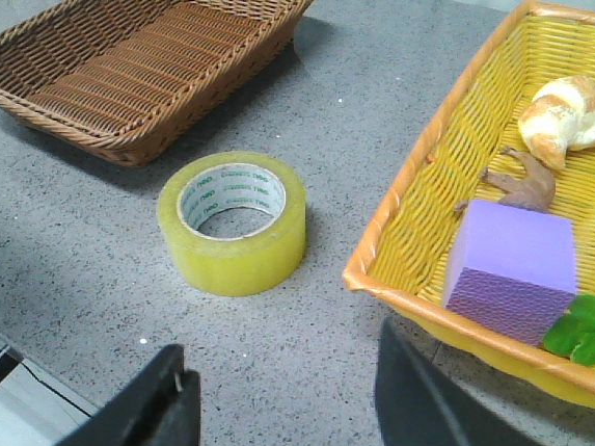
Question: What's the forward offset of the croissant from the fingertips along the tool axis? A rough figure will do. Reply in plain English.
Answer: To be level with the croissant, the gripper must still advance 33 centimeters.

Question: If I want the fingers aimed exactly at the croissant, how do I shift them without going forward? A rough figure will do. Reply in plain English.
Answer: For the TCP to aim directly at the croissant, the required in-plane correction is 23 centimeters right and 2 centimeters up.

Question: Current distance from fingertips to the tape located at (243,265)? A rough figure will do. Reply in plain English.
Answer: The gap from the gripper tips to the tape is around 24 centimeters.

Question: In this image, is the purple block less than 40 centimeters from the tips of the fingers? Write 1 for yes and 0 for no.
Answer: 1

